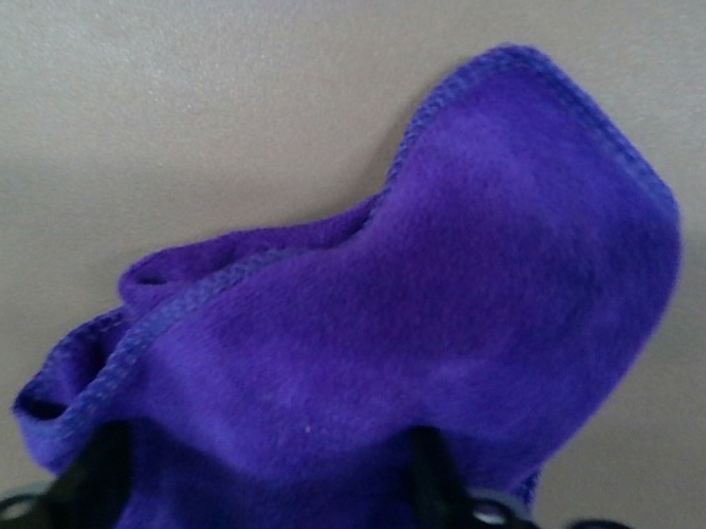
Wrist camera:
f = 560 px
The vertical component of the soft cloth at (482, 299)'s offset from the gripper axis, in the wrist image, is 49 mm up.
